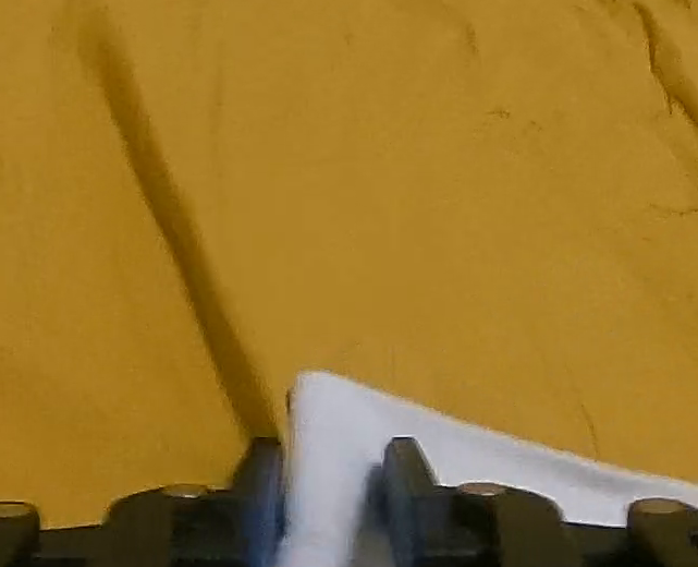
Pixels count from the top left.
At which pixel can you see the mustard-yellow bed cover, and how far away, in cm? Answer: <230, 26>, 27.5 centimetres
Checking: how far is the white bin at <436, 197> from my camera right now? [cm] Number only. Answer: white bin not found
